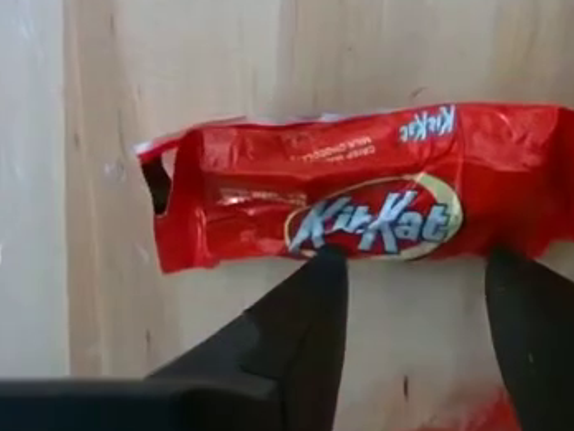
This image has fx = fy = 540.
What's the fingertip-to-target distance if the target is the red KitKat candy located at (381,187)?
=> Approx. 0.021 m
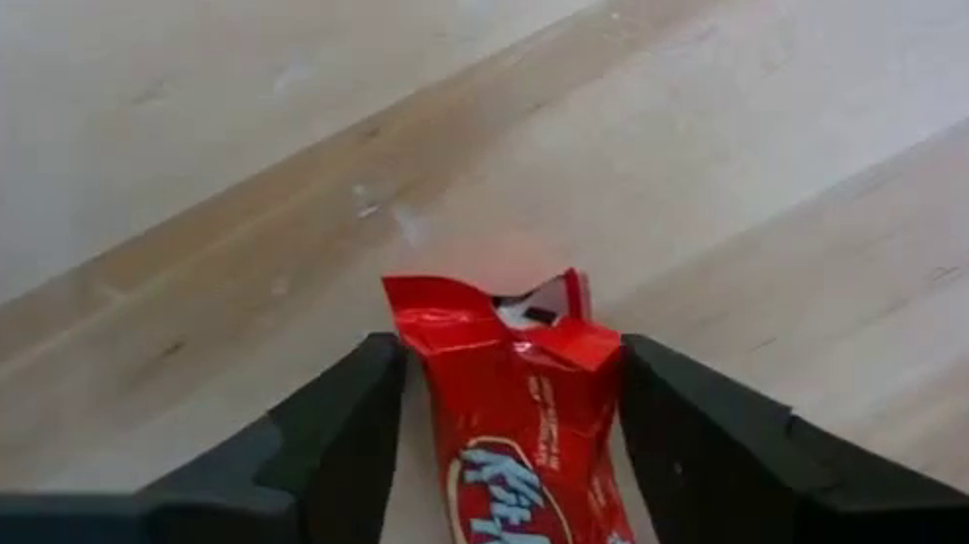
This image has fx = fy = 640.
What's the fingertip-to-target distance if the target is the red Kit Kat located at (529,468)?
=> Approx. 0.018 m
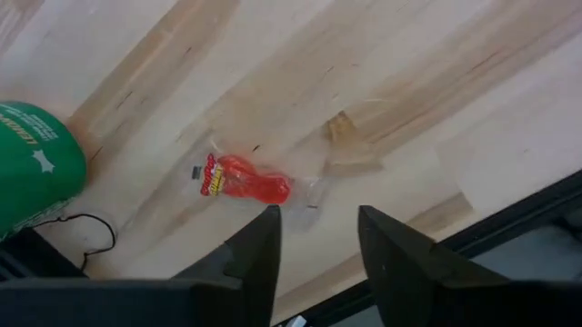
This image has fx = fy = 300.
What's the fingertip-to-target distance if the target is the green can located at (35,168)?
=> Approx. 0.138 m
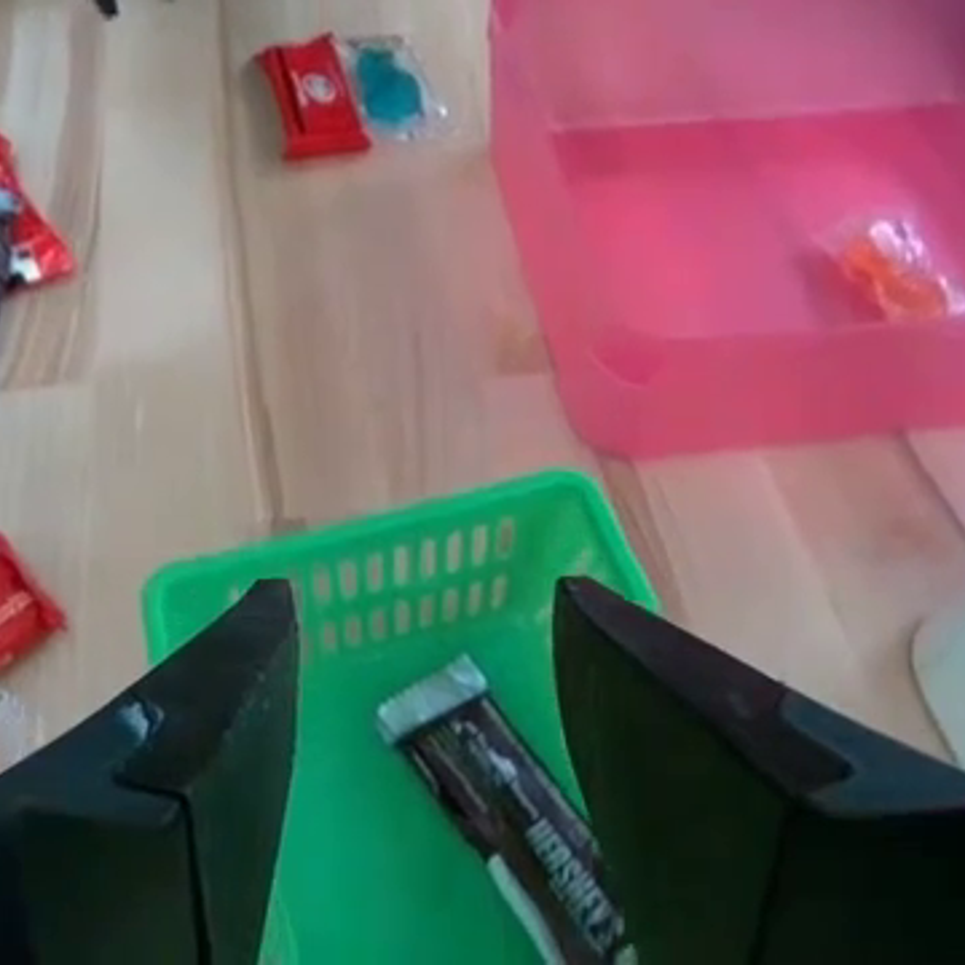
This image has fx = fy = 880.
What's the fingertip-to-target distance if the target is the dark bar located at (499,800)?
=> Approx. 0.128 m
